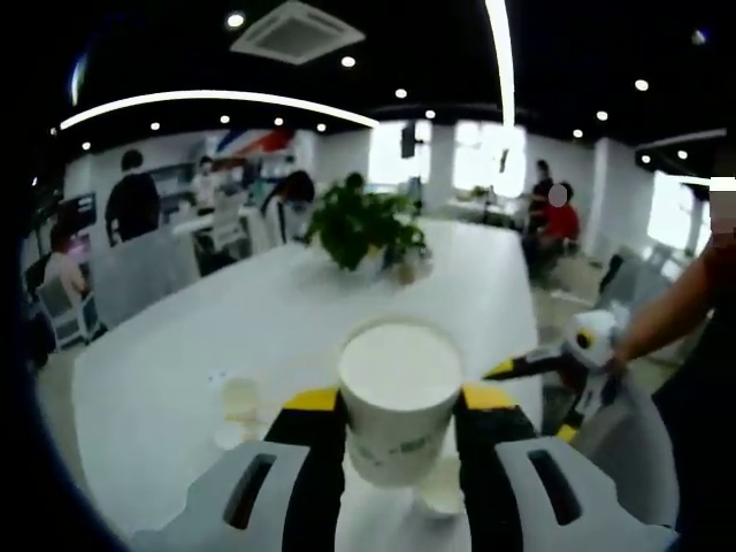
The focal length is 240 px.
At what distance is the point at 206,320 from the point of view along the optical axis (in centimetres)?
55.7

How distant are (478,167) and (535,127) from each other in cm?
162.5

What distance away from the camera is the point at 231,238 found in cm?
230.8

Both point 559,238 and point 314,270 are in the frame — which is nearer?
point 314,270

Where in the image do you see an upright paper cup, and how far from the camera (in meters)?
[399,392], 0.080 meters

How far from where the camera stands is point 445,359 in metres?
0.094

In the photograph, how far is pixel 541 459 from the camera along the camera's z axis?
47 mm

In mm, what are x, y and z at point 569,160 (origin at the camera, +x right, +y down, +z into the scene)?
(3615, -2507, 3573)

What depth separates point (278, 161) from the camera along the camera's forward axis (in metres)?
4.652

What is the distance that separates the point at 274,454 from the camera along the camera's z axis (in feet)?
0.176

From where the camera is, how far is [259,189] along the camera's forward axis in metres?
3.774

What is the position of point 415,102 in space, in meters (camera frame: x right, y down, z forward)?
(0.447, -3.566, 3.889)

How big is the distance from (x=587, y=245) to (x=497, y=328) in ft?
16.285

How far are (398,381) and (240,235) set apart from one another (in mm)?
2991

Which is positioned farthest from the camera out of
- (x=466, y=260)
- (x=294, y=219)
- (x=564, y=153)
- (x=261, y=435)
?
(x=564, y=153)

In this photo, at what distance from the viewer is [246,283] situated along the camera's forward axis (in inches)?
30.82

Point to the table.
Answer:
[173,345]

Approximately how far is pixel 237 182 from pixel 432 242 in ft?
15.338

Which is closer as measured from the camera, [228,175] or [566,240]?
[566,240]
